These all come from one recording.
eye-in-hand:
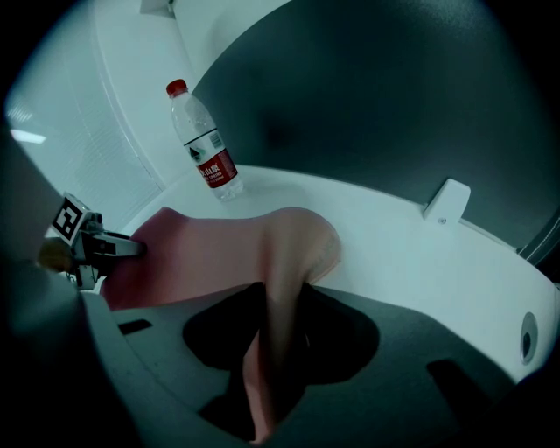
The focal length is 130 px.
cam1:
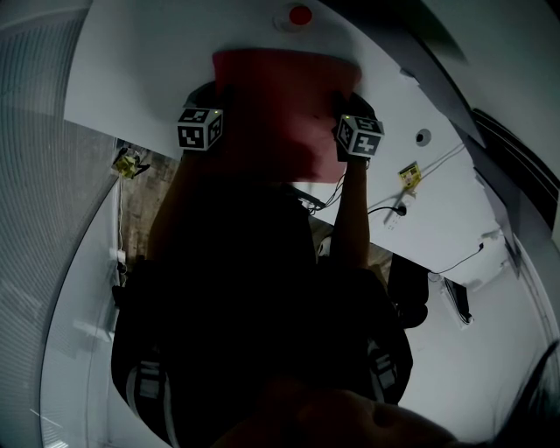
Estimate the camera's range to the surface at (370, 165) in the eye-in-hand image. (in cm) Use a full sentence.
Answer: The surface at (370, 165) in the eye-in-hand image lies at roughly 14.1 cm from the camera.
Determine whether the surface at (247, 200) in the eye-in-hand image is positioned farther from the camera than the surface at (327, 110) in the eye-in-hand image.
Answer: yep
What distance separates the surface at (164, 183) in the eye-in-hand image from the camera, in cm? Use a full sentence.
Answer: The camera sees the surface at (164, 183) in the eye-in-hand image at a depth of 51.0 cm.
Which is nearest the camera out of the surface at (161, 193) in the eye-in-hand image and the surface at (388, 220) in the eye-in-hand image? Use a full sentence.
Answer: When the surface at (161, 193) in the eye-in-hand image and the surface at (388, 220) in the eye-in-hand image are compared by distance to the camera, the closer is the surface at (388, 220) in the eye-in-hand image.
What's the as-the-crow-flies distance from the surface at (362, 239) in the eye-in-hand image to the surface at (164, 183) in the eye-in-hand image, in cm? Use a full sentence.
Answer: In the real scene, the surface at (362, 239) in the eye-in-hand image and the surface at (164, 183) in the eye-in-hand image are separated by 80.0 cm, point to point.
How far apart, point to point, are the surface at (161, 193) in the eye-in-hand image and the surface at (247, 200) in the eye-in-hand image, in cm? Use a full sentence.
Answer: The surface at (161, 193) in the eye-in-hand image and the surface at (247, 200) in the eye-in-hand image are 56.8 cm apart.
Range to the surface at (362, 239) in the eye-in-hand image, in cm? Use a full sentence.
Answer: Looking through the camera, the surface at (362, 239) in the eye-in-hand image is about 12.6 cm away.
